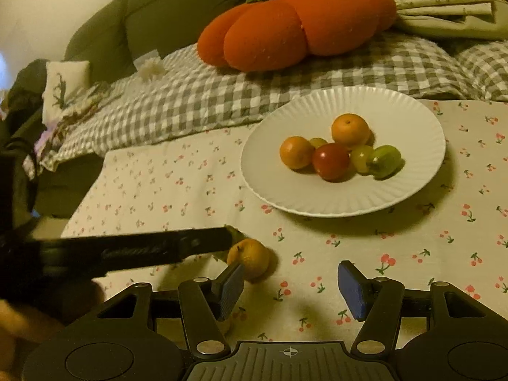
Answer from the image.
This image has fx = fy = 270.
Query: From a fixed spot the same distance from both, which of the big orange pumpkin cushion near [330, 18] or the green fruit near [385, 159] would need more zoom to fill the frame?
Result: the green fruit
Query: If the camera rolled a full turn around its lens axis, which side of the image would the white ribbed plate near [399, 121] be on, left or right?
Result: right
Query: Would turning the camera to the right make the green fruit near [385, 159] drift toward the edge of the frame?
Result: no
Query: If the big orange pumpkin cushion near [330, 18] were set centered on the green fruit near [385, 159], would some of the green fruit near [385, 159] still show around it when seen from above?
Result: no
